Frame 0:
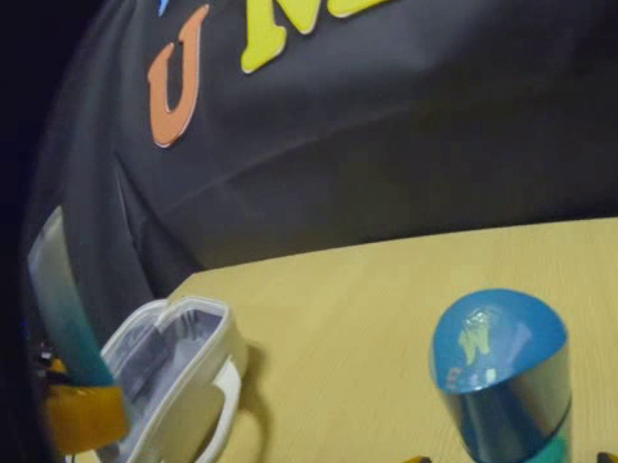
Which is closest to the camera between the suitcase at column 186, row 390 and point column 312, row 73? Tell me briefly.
Closer: the suitcase at column 186, row 390
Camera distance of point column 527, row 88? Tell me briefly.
Maybe 494 mm.
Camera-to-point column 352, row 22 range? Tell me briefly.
Roughly 581 mm from the viewpoint.
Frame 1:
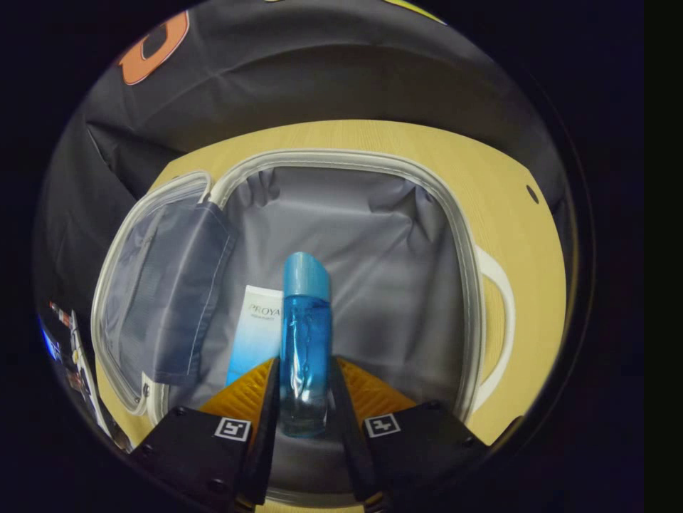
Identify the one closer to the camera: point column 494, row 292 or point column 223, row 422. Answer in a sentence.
I'd say point column 223, row 422.
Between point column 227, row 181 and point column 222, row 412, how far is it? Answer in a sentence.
That's roughly 244 mm.
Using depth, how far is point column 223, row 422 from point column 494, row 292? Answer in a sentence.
I get 296 mm.
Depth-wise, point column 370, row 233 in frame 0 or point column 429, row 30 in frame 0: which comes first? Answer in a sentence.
Point column 429, row 30 in frame 0 is the nearer one.
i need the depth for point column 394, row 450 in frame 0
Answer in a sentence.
The camera is 269 mm from point column 394, row 450 in frame 0.
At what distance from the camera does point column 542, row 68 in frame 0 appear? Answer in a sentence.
The depth is 471 mm.
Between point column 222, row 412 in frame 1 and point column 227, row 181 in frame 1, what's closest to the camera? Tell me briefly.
Point column 222, row 412 in frame 1, I think.
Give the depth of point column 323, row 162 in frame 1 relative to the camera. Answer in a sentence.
The camera is 225 mm from point column 323, row 162 in frame 1.
